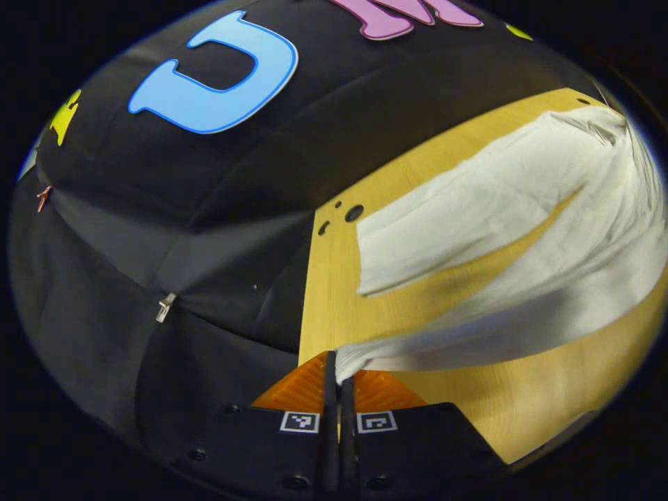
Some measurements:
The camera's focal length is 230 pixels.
camera depth of the light wooden table at pixel x=339, y=306: 15.0 inches
viewer distance to pixel x=404, y=239: 13.8 inches
depth offset pixel x=376, y=136 relative to pixel x=401, y=96: 4.1 inches
pixel x=456, y=150 depth estimate: 16.5 inches
pixel x=187, y=160 depth from viewpoint: 15.4 inches
farther from lens, pixel x=288, y=99 or pixel x=268, y=368: pixel x=268, y=368
